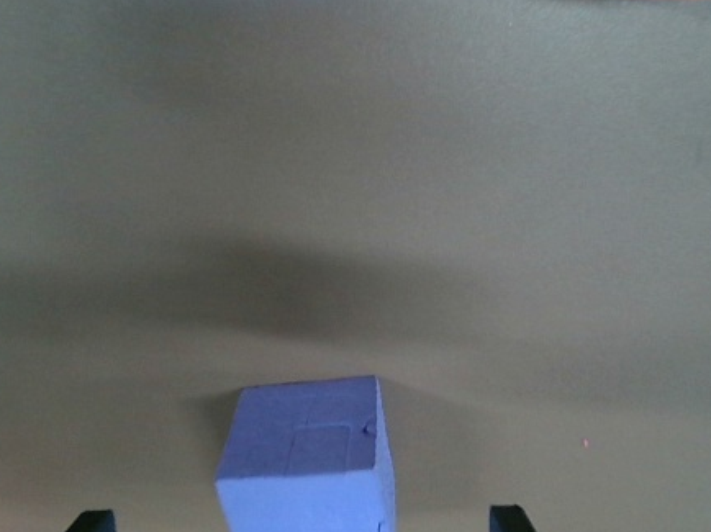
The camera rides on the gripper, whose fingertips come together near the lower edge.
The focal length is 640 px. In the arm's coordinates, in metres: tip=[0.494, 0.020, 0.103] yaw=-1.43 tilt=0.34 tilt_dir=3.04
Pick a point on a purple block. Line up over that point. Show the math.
Purple block: at (307, 480)
Spot straight below the gripper: (338, 317)
Error right in the picture ≈ -0.007 m
Error up in the picture ≈ -0.033 m
Picture right, in the arm's axes = (cos(yaw), sin(yaw)) = (cos(-1.43), sin(-1.43)) = (0.140, -0.990)
Picture up, in the arm's axes = (-sin(yaw), cos(yaw)) = (0.990, 0.140)
Move = error right × picture right + error up × picture up = -0.007 × (0.140, -0.990) + (-0.033) × (0.990, 0.140) = (-0.034, 0.002) m
New position = tip + move = (0.494, 0.020) + (-0.034, 0.002) = (0.460, 0.022) m
Length of the move = √((-0.034)² + 0.002²) = 0.034 m
Lined up already (within 0.02 m)? 0.034 ≥ 0.02, so no
